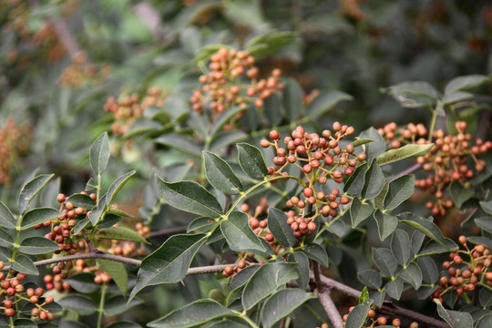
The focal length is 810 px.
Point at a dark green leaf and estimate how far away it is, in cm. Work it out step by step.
Location: (169, 261)
Edges: (128, 300), (203, 234)
Span in the image = √((203 - 128)² + (300 - 234)²) = 100 px
Actual span ≈ 4.7 cm
Distance = focal length · actual span / span in the image = 810 · 4.7 / 100 = 38.1 cm
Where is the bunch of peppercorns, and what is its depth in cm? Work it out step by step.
Location: (314, 171)
Edges: (308, 234), (323, 130)
Span in the image = √((323 - 308)² + (234 - 130)²) = 105 px
Actual span ≈ 5.1 cm
Distance = focal length · actual span / span in the image = 810 · 5.1 / 105 = 39.3 cm
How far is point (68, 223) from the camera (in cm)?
40.1
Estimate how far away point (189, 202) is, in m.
0.40
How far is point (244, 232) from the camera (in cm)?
38.3
